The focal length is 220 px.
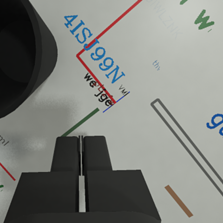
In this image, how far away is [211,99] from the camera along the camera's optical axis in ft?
0.592

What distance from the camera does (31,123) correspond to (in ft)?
0.610

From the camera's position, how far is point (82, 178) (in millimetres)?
197

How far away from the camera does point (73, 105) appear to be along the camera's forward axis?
18.2 centimetres

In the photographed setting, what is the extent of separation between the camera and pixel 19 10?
14.0 cm

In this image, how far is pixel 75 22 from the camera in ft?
0.551

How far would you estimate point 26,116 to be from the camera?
18.5 cm

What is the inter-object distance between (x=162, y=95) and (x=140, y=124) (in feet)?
0.096

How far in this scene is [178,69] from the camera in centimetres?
17.6

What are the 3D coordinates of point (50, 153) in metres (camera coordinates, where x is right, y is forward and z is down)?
(-0.054, 0.192, 0.038)

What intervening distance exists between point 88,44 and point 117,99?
0.049 metres

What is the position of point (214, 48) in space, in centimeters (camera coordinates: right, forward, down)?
(7.4, 17.2, -4.6)

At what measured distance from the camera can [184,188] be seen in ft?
0.648

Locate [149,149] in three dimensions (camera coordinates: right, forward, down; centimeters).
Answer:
(3.1, 19.0, 3.1)
